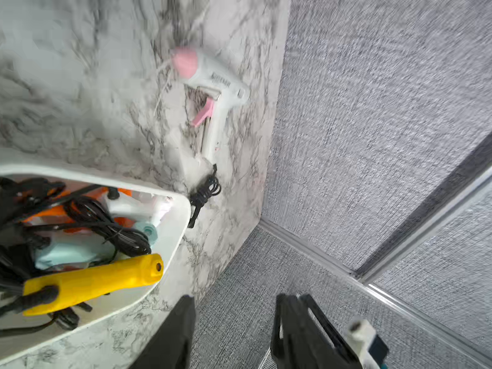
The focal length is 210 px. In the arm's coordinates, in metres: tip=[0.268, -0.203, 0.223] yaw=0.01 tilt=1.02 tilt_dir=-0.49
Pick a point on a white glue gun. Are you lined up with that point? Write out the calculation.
White glue gun: pixel (203, 73)
Where the gripper would land, going straight down: (30, 134)
Gap right in the image ≈ 0.171 m
Gap up in the image ≈ -0.006 m (as if seen from straight overhead; perspective puts the point's pixel above the landing spot)
Image right, in the arm's axes = (cos(yaw), sin(yaw)) = (cos(0.01), sin(0.01)) = (1.000, 0.010)
Image up, in the arm's axes = (-sin(yaw), cos(yaw)) = (-0.010, 1.000)
Move = gap right × image right + gap up × image up = 0.171 × (1.000, 0.010) + (-0.006) × (-0.010, 1.000) = (0.171, -0.004) m
Goal = tip + move = (0.268, -0.203) + (0.171, -0.004) = (0.439, -0.207) m
Length of the move = √(0.171² + (-0.004)²) = 0.171 m
Lined up (within 0.02 m)? 0.171 ≥ 0.02, so no
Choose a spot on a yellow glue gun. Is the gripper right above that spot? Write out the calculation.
Yellow glue gun: pixel (82, 285)
Where the gripper would land, going straight down: (30, 134)
Gap right in the image ≈ -0.048 m (as if seen from straight overhead; perspective puts the point's pixel right of the landing spot)
Gap up in the image ≈ -0.058 m
Image right, in the arm's axes = (cos(yaw), sin(yaw)) = (cos(0.01), sin(0.01)) = (1.000, 0.010)
Image up, in the arm's axes = (-sin(yaw), cos(yaw)) = (-0.010, 1.000)
Move = gap right × image right + gap up × image up = -0.048 × (1.000, 0.010) + (-0.058) × (-0.010, 1.000) = (-0.047, -0.058) m
Goal = tip + move = (0.268, -0.203) + (-0.047, -0.058) = (0.221, -0.261) m
Length of the move = √((-0.047)² + (-0.058)²) = 0.075 m
Lined up (within 0.02 m)? 0.075 ≥ 0.02, so no
